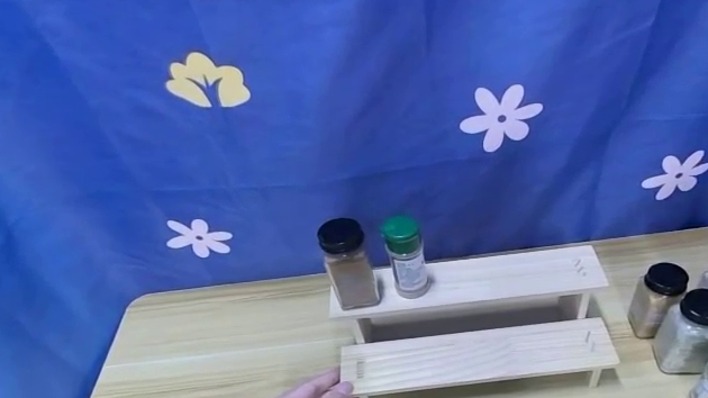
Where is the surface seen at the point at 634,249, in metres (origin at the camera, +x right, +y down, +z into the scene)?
(0.390, 0.075, 0.694)

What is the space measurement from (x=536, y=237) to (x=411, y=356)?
293 millimetres

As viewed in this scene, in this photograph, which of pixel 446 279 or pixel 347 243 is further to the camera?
pixel 446 279

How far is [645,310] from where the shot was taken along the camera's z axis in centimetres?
55.3

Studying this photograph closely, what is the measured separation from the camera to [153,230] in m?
0.690

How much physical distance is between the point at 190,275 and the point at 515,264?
0.447 meters

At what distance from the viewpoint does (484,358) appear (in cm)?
54.1

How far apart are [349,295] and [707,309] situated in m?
0.365

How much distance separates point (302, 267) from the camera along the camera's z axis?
2.369 feet

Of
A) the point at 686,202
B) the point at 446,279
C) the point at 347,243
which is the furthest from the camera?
the point at 686,202

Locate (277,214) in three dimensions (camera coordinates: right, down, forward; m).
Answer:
(-0.090, 0.022, 0.656)

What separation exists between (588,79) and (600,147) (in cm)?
11.5

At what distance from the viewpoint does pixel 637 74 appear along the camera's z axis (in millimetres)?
542

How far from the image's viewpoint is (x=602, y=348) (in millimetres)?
525

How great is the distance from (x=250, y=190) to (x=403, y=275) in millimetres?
216

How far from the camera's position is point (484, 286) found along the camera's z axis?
0.554 m

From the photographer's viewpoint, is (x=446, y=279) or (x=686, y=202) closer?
(x=446, y=279)

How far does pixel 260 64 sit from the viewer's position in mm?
507

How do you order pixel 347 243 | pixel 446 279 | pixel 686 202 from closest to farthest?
pixel 347 243 < pixel 446 279 < pixel 686 202

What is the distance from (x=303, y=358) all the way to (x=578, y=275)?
346mm

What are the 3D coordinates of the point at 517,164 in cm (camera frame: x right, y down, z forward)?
(19.2, -4.6, 61.6)

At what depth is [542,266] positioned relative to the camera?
555mm
